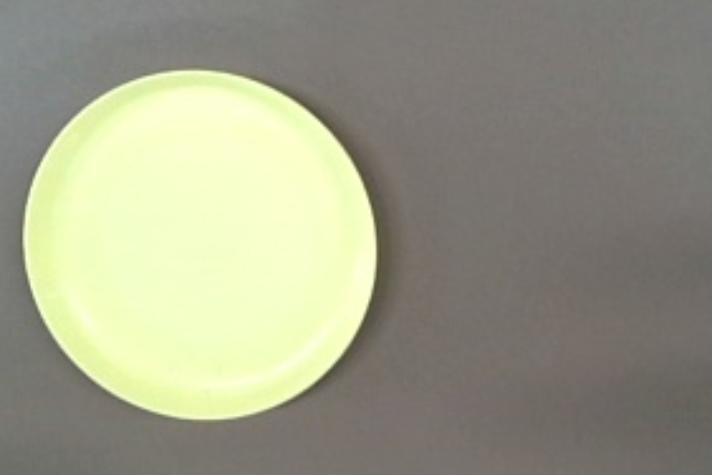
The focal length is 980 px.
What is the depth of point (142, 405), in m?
0.540
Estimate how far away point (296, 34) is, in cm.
51.4
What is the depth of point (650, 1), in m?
0.505
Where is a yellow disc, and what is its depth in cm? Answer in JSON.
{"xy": [200, 241], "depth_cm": 52.8}
